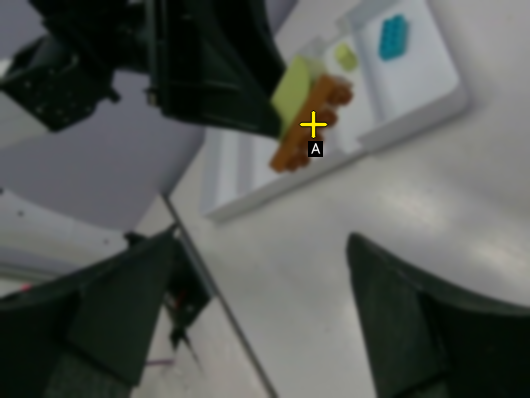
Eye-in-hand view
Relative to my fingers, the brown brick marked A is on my right.
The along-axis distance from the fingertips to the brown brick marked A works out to 2.5 in.
